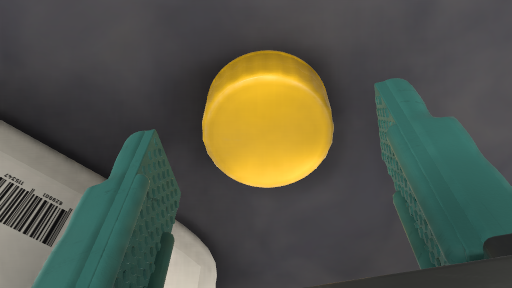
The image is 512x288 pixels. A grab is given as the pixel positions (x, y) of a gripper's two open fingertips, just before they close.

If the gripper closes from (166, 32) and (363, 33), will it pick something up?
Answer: No

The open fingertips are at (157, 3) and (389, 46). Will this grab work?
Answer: No

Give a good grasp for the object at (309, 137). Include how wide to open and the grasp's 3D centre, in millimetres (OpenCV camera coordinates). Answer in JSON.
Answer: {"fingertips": [[178, 116], [357, 110]], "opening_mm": 69, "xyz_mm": [4, -12, 173]}

